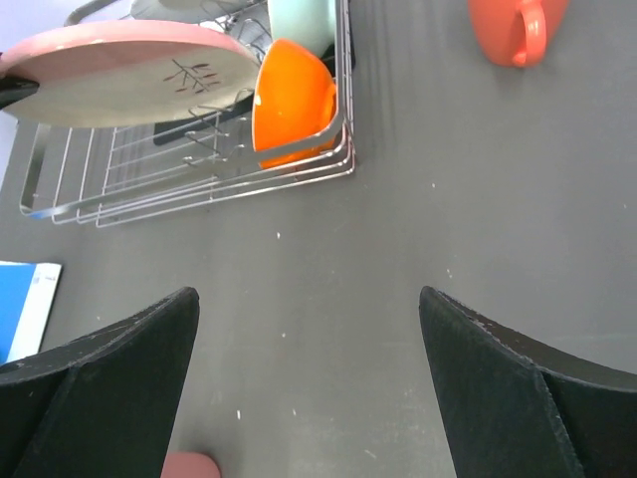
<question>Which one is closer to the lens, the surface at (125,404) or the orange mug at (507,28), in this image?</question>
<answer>surface at (125,404)</answer>
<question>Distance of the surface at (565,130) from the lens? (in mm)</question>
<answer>332</answer>
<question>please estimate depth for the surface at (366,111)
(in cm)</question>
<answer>42.2</answer>
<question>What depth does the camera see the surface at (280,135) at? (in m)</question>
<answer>0.319</answer>
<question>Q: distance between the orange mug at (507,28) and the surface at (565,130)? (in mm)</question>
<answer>100</answer>
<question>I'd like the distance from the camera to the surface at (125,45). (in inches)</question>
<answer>9.9</answer>
